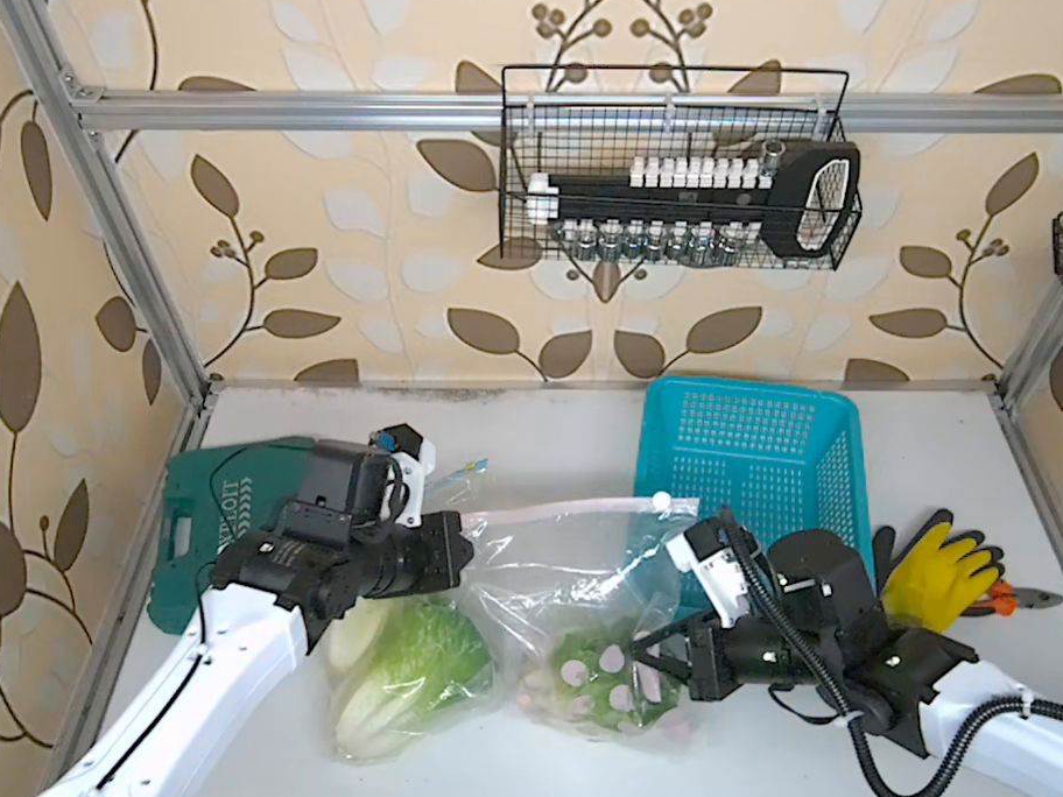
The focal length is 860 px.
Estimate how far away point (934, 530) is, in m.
1.023
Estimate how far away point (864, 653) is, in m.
0.646
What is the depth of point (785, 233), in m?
0.877
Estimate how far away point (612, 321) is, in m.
1.181
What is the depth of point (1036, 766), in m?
0.519
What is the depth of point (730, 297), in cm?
115.1
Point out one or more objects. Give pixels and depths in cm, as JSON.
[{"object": "socket set black holder", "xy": [800, 197], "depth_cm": 84.9}]
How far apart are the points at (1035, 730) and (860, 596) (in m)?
0.146
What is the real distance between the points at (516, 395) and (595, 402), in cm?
11.2
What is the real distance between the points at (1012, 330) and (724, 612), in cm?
74.3
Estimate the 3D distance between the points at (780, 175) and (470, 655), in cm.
56.4
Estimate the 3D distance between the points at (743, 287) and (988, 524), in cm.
43.3
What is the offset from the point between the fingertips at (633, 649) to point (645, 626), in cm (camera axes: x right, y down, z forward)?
1.0, -2.3, -1.0
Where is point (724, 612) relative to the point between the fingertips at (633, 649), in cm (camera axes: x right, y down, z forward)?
6.9, -4.6, -7.3
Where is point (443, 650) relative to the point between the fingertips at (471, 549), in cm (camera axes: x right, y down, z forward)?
-3.2, 10.5, 3.9
